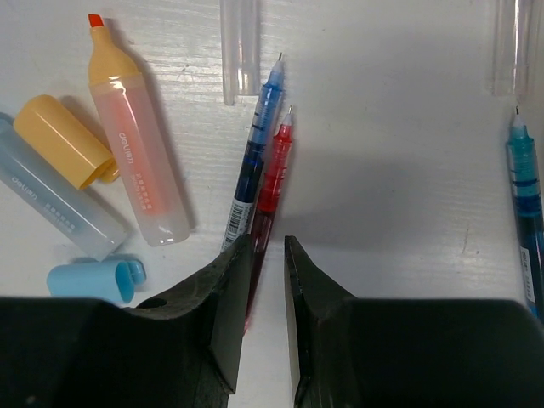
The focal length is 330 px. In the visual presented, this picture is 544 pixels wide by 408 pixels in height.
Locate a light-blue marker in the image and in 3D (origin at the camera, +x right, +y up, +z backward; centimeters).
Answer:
[59,213], at (-10.6, -0.6, -15.9)

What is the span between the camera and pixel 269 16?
13.6 centimetres

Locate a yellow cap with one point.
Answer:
[64, 140]

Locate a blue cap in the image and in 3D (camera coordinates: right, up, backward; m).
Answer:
(98, 279), at (-0.090, -0.039, -0.165)

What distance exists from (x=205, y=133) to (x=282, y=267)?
7.7cm

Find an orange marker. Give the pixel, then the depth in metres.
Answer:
[137,162], 0.148 metres

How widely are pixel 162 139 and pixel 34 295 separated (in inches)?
5.09

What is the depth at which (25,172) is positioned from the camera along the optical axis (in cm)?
15.4

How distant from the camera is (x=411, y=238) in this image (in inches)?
6.35

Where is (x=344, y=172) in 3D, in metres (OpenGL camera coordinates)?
(0.030, 0.013, -0.154)

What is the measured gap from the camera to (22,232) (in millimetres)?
179

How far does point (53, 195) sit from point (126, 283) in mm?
56

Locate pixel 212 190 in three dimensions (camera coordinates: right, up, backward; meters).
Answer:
(-0.033, 0.005, -0.162)

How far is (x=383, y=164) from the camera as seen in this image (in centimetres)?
15.1

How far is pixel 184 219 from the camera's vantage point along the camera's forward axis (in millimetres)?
163

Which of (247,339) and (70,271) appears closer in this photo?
(70,271)

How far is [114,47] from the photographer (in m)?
0.138

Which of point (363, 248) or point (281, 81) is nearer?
point (281, 81)

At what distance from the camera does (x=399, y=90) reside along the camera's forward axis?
0.463 ft

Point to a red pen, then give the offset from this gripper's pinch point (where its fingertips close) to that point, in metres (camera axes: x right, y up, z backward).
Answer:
(274, 170), offset (0.003, 0.033, -0.003)

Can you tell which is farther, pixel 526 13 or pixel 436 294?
pixel 436 294

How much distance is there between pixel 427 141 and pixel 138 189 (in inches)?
5.18

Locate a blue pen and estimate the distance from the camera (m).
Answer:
(256, 153), 0.149 m
